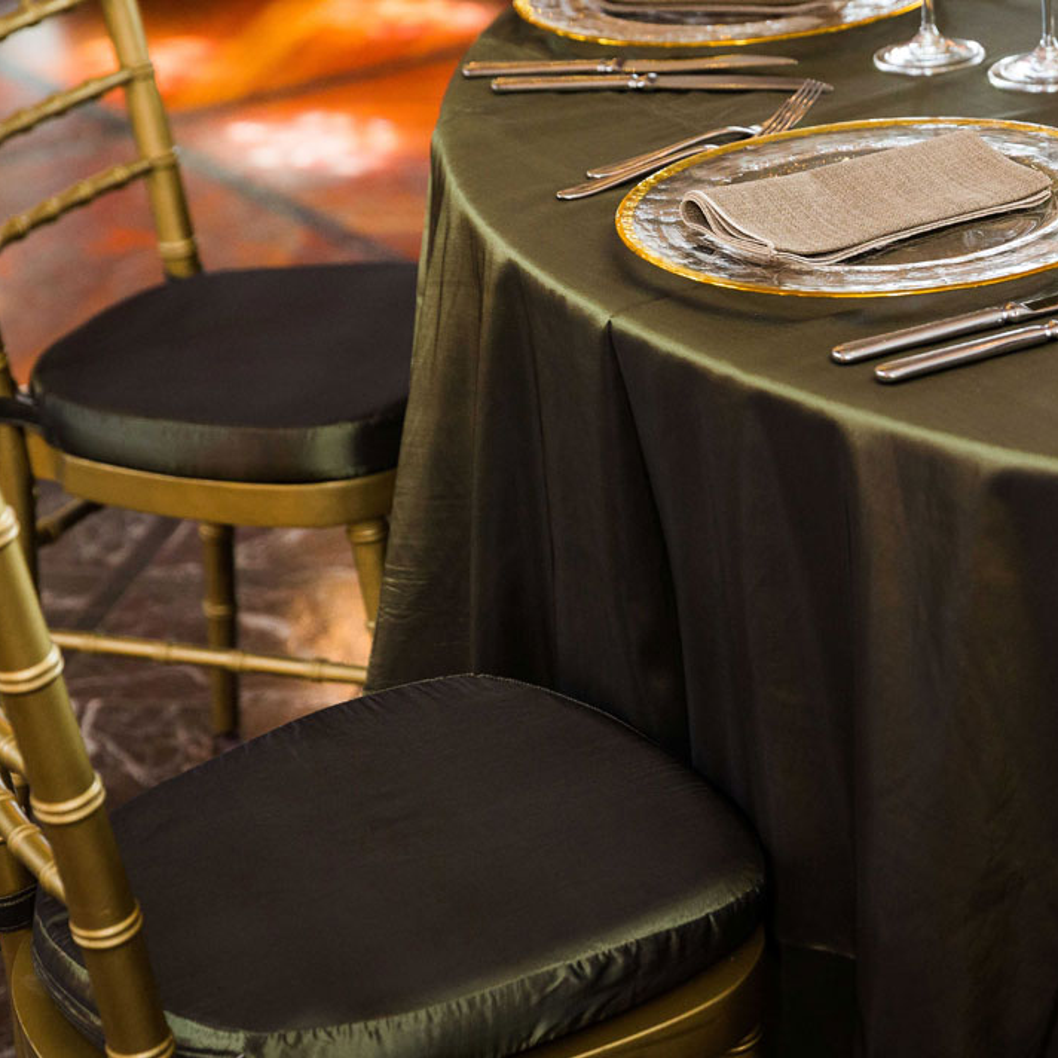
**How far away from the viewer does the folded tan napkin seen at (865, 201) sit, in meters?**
1.499 m

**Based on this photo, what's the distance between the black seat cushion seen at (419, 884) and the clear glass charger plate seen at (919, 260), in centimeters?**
44.9 cm

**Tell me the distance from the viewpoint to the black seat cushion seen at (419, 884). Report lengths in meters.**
1.458 m

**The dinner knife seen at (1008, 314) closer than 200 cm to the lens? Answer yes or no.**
Yes

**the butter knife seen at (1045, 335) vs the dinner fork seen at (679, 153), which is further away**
The dinner fork

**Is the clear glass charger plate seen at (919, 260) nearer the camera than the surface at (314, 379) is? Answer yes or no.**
Yes

